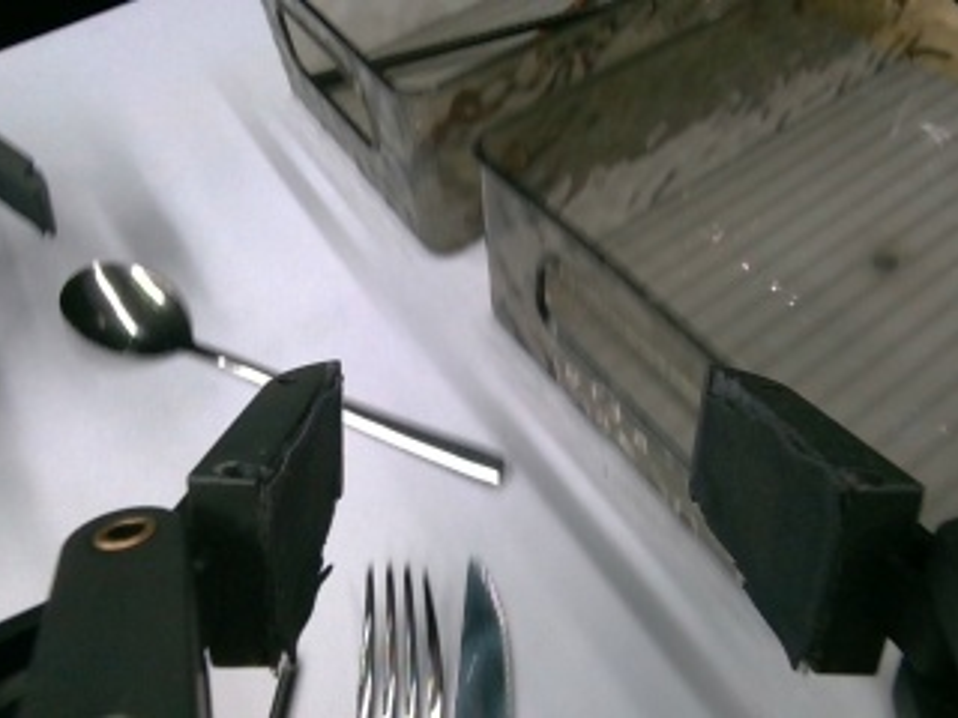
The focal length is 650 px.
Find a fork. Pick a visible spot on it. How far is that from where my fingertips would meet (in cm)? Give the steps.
Where the fingertips would meet: at (505, 397), depth ≈ 11.2 cm
Fork: at (414, 689), depth ≈ 17.6 cm
Forward = object depth - fingertip depth = 17.6 - 11.2 = 6.4 cm
Right of the fingertips ≈ -2.0 cm
Down from the fingertips ≈ 8.3 cm
Total distance = √(forward² + right² + down²) = √(6.4² + (-2.0)² + 8.3²) = 10.7 cm
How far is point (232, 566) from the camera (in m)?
0.067
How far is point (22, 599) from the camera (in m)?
0.204
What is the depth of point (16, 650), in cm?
6.1
